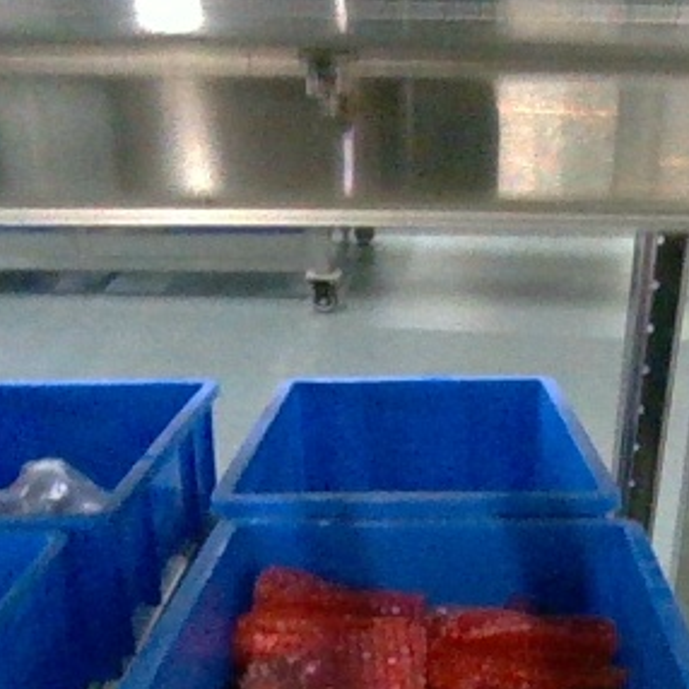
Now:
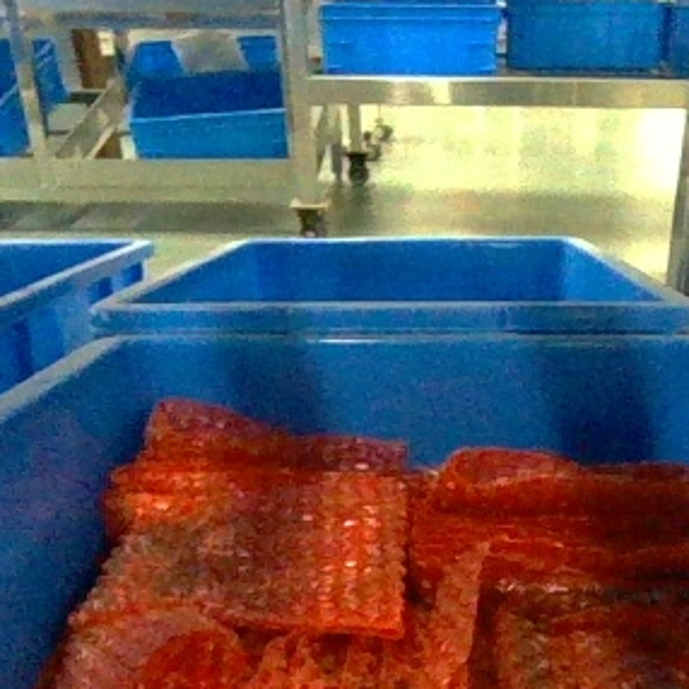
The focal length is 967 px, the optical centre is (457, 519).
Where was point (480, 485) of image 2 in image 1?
[472, 635]
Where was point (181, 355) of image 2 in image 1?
[275, 533]
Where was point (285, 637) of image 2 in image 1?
out of view
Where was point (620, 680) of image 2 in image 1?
out of view
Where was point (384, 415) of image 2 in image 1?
[409, 570]
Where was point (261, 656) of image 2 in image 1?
out of view
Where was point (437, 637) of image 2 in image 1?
out of view
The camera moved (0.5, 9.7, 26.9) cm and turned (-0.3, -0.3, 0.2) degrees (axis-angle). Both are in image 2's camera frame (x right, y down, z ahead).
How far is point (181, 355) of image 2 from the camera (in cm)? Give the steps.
Match in image 1: (275, 533)
Lens distortion: small
With the camera's turn undone = (275, 533) rotated by (0.3, 0.3, -0.2) degrees = (280, 529)
Shift in y = 529 - 355 = 174 px
Pixels from centre = 529 - 519 = 10 px
Depth = (focal length * move down - pixels from centre * move ahead) / shift = (967 * 9.7 - 10 * 26.9) / 174 = (9379.9 - 269) / 174 = 9110.9 / 174 = 52.4 cm
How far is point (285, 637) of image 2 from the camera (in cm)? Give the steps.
Match in image 1: out of view, so can't triangulate
Estimated depth ≈ 37.5 cm
